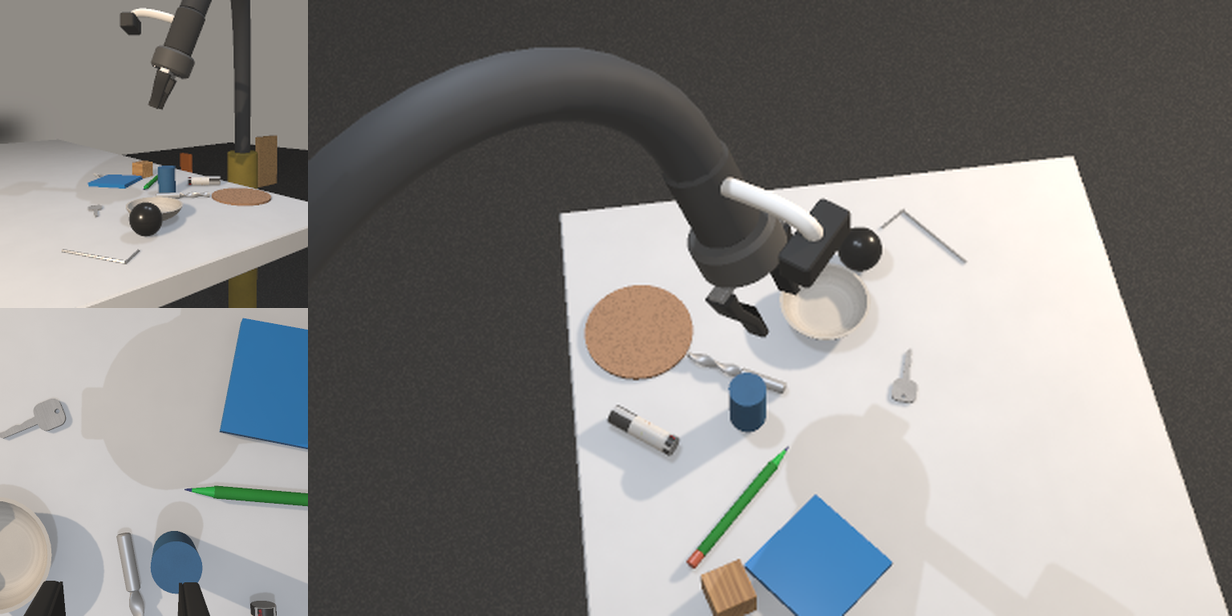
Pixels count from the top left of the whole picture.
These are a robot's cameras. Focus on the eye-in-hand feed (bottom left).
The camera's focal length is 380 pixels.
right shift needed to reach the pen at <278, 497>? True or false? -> true
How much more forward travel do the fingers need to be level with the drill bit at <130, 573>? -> 12.9 centimetres
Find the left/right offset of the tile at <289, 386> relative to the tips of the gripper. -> right by 11.4 centimetres
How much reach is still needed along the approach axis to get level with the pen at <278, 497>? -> 14.9 centimetres
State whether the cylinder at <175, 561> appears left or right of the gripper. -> right
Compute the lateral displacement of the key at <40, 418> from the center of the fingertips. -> left by 7.7 centimetres
